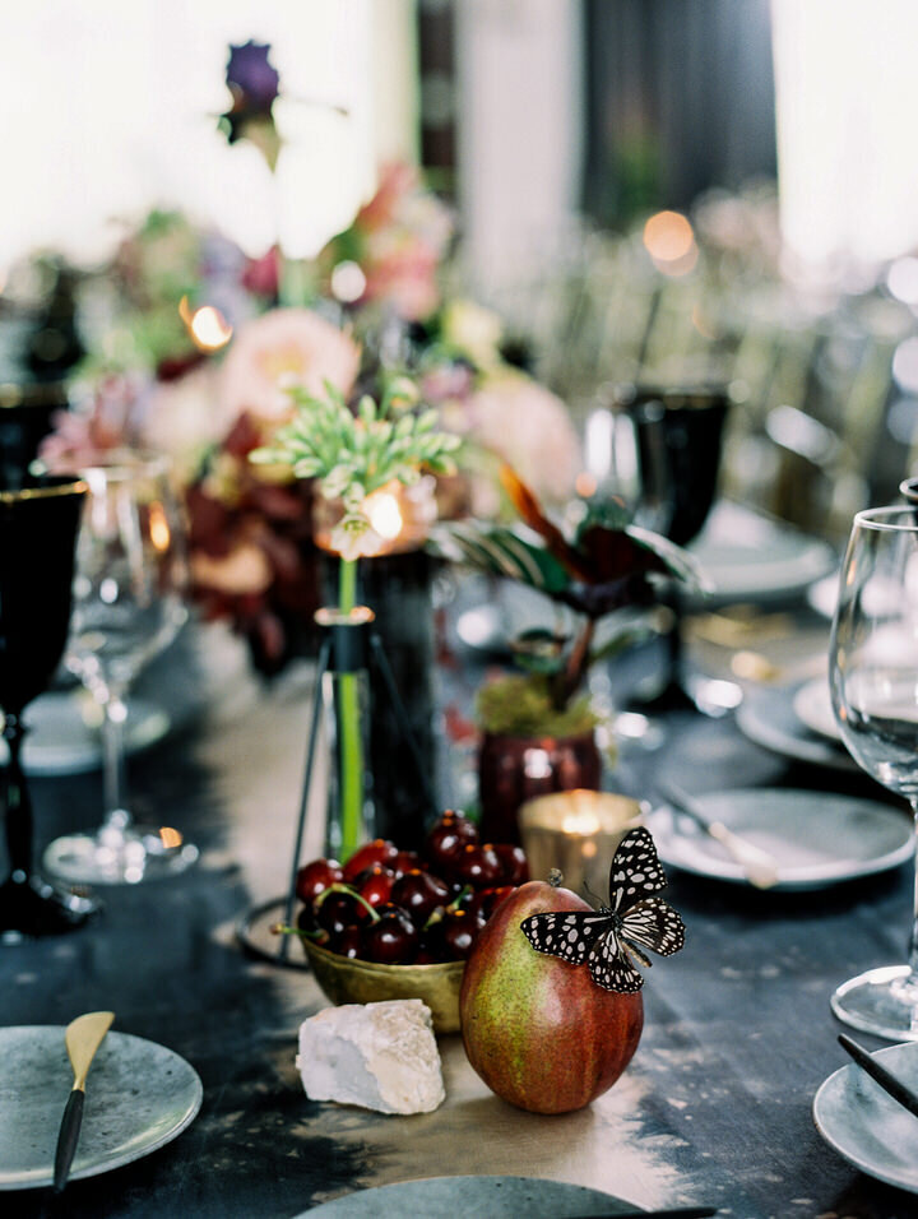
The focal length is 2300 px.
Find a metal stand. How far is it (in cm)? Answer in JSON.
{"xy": [333, 657], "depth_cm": 111.3}
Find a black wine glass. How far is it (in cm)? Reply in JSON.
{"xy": [675, 492], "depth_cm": 137.5}
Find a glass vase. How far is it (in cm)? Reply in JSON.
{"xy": [347, 733], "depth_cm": 113.4}
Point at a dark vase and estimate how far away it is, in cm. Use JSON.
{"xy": [415, 694], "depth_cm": 121.6}
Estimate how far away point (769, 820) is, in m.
1.212
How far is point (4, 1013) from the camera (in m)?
1.040
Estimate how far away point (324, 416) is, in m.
1.085
